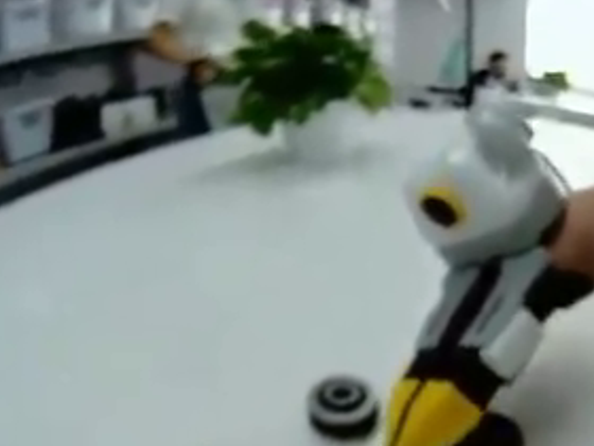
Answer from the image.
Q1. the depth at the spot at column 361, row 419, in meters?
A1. 0.238 meters

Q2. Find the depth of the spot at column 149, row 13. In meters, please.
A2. 2.167 meters

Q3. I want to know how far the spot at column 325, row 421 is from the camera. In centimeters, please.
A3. 23.8 centimeters

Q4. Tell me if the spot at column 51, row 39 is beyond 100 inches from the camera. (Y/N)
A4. N

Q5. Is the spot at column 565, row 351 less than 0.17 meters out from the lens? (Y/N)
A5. N

